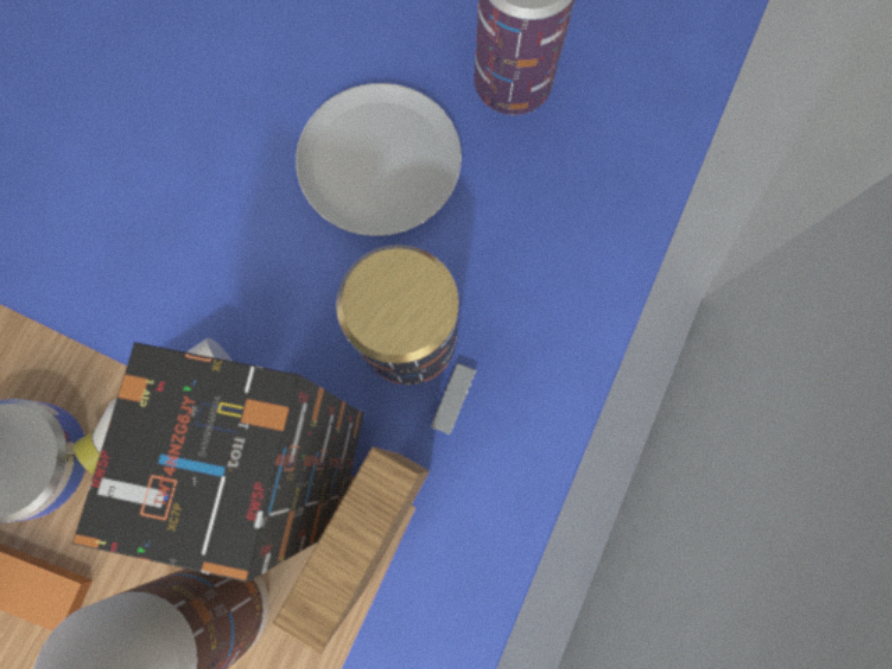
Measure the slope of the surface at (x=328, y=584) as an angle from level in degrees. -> 0
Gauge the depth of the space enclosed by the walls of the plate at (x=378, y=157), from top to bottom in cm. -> 0.8
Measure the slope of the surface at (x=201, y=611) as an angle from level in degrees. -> 90
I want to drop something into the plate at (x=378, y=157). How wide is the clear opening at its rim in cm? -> 13.1
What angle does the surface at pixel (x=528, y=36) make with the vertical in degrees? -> 0
